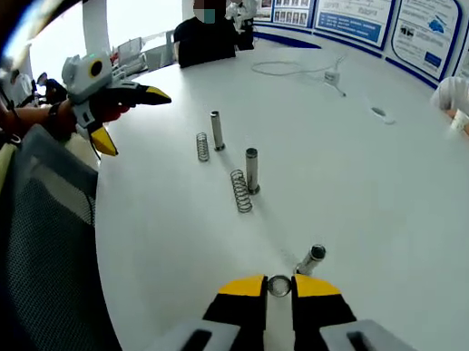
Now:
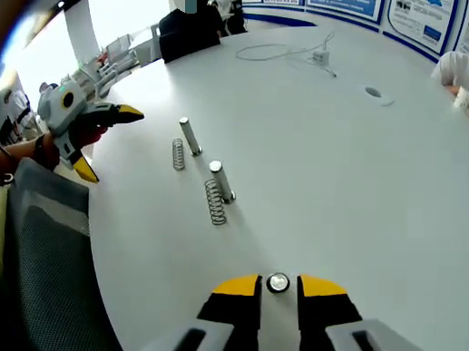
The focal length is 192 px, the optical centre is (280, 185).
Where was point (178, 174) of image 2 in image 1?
[201, 165]
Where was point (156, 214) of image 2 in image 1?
[175, 200]
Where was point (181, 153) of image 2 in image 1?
[205, 146]
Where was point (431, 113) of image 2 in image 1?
[430, 133]
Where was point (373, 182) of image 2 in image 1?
[382, 186]
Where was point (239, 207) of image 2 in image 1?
[264, 199]
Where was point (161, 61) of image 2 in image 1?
[175, 66]
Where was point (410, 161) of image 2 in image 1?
[413, 171]
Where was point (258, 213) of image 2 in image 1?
[281, 204]
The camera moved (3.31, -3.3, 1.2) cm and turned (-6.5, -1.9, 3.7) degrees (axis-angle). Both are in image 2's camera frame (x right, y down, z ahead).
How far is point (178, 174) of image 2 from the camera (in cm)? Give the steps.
Match in image 1: (201, 165)
Lens distortion: too large to triangulate
Estimated depth: about 22.5 cm
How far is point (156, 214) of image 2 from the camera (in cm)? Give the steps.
Match in image 1: (175, 200)
Lens distortion: too large to triangulate
Estimated depth: about 19.3 cm
